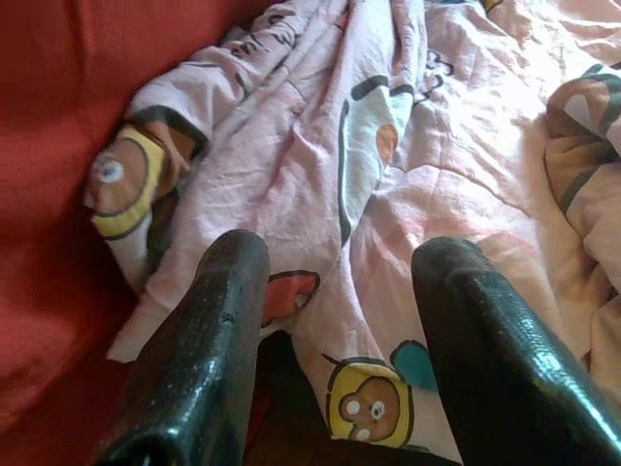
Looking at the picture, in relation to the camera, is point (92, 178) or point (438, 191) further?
point (438, 191)

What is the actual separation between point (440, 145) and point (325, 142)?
4.44 inches

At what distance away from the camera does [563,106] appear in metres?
0.33

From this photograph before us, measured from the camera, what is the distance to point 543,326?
62 millimetres

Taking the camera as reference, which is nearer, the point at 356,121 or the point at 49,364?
the point at 49,364

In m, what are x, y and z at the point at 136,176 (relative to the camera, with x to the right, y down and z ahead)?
(-0.094, -0.031, 0.209)

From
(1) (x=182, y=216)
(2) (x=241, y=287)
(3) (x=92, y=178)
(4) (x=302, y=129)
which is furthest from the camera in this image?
(4) (x=302, y=129)

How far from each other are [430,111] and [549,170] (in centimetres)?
11.1

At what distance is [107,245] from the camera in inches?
9.07

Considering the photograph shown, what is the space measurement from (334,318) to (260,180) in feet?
0.36

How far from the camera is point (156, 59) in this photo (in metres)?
0.22

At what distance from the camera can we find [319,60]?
0.980ft

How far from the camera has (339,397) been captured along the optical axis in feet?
0.89

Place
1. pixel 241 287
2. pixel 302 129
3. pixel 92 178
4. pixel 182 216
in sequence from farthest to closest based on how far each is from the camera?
1. pixel 302 129
2. pixel 182 216
3. pixel 92 178
4. pixel 241 287

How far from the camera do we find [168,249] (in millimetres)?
234

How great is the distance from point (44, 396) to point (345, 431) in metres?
0.19

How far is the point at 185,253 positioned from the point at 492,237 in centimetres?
21.0

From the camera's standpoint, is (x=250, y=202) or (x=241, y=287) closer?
(x=241, y=287)

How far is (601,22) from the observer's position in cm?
46.7

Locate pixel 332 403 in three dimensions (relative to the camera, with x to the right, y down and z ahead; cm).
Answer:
(1.5, 12.0, 27.4)

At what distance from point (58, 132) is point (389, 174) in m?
0.24

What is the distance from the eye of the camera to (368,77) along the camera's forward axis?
0.30 metres

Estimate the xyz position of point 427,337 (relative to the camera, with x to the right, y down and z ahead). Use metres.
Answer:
(0.028, 0.025, 0.095)
